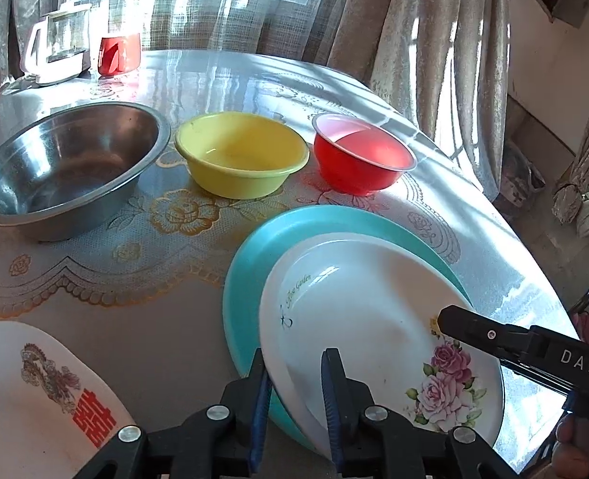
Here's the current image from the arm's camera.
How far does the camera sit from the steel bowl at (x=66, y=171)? about 0.210 m
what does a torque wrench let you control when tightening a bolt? The tightening torque
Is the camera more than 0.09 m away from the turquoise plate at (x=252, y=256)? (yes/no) yes
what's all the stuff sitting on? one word Table
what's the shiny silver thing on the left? It's a metal bowl.
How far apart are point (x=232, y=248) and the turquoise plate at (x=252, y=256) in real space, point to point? about 0.022 m
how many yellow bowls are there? There is one yellow bowl.
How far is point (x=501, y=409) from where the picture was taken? about 0.112 m
